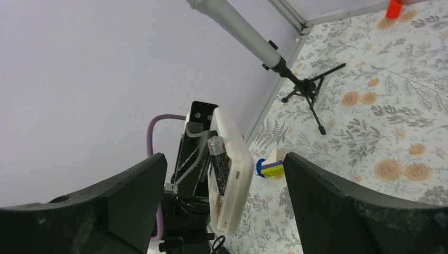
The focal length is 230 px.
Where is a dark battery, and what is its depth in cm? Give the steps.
Pixel: (215, 142)
Edges: (215, 136), (225, 187)
Span in the image = √((225 − 215)² + (187 − 136)²) = 52 px
Actual span ≈ 3.1 cm
Depth = focal length × actual span / span in the image = 230 × 3.1 / 52 = 13.7 cm
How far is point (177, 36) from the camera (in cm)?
63.9
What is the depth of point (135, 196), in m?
0.10
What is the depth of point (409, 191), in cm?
35.8
